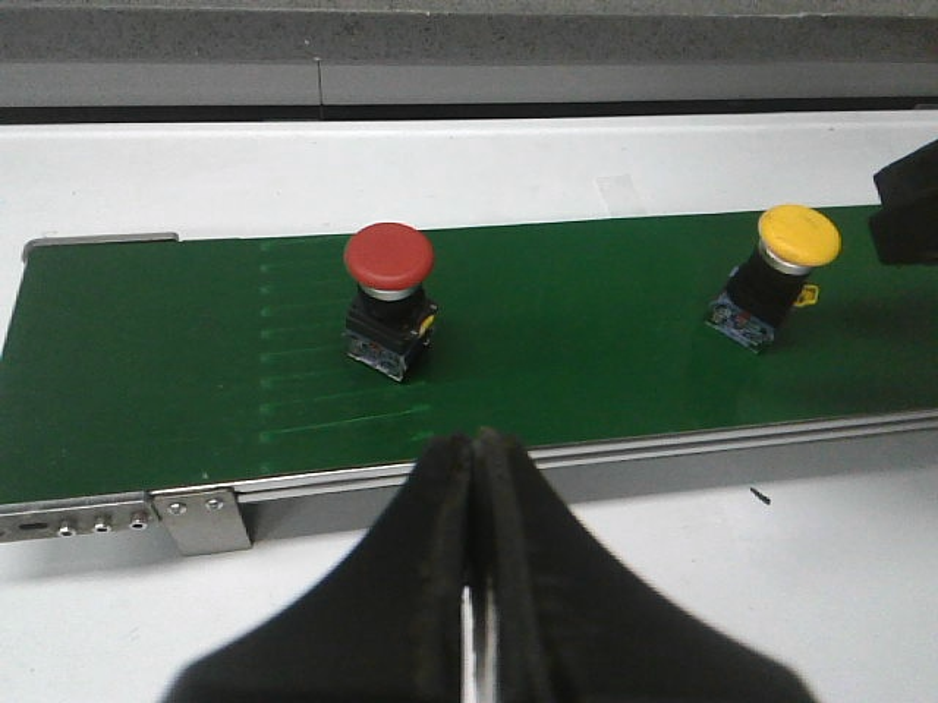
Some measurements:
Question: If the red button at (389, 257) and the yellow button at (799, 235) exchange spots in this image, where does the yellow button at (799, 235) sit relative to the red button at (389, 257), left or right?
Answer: left

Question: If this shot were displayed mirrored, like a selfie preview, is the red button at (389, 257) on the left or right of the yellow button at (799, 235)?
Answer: right

